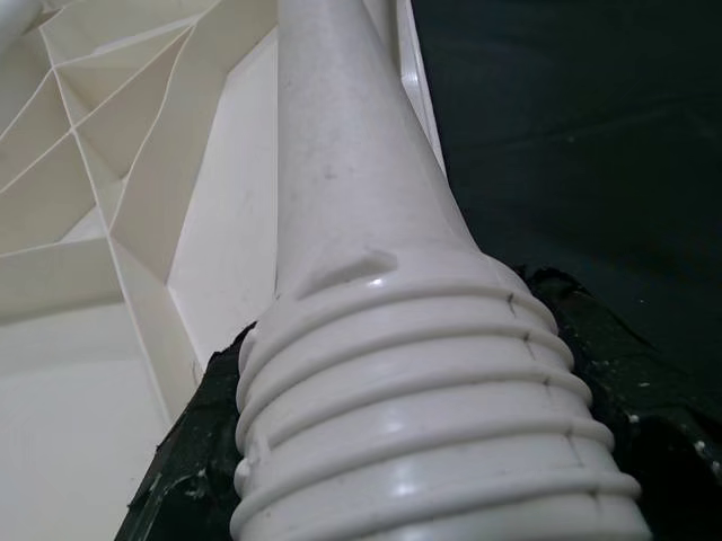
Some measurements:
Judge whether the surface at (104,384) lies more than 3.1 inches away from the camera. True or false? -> True
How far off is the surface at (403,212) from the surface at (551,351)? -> About 28 millimetres.
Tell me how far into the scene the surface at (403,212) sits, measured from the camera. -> Around 68 millimetres.
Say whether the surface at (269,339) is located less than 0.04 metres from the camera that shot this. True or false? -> False
